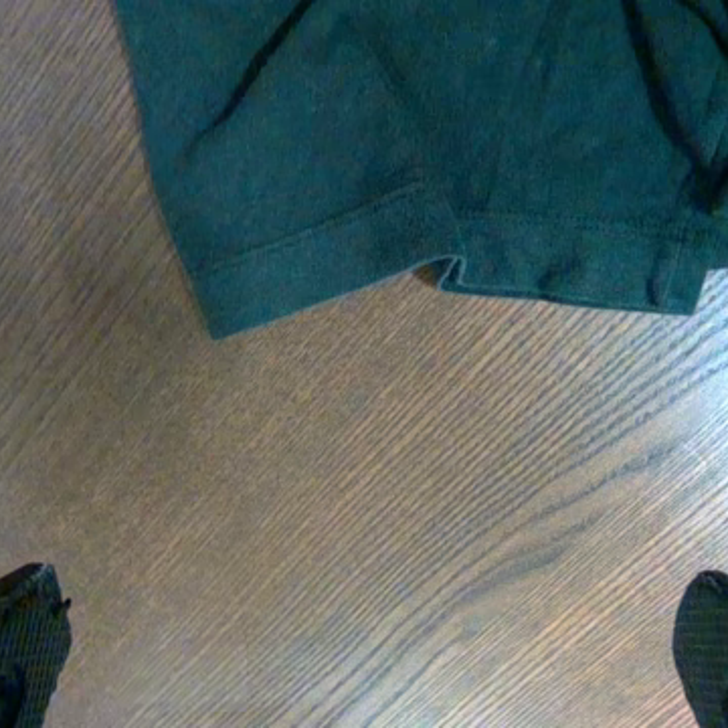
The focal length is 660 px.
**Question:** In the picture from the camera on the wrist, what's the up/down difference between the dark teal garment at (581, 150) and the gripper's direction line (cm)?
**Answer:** Up by 4.7 cm.

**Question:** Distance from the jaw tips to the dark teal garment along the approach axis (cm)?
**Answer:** About 13.4 cm.

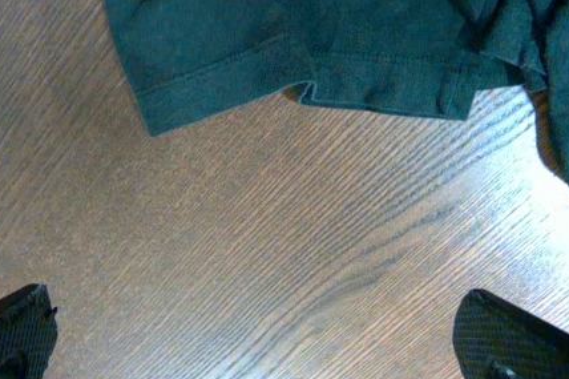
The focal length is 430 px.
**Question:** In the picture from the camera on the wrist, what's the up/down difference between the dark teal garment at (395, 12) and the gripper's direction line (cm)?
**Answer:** Up by 4.7 cm.

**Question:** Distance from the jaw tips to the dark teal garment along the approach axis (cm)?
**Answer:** About 13.3 cm.

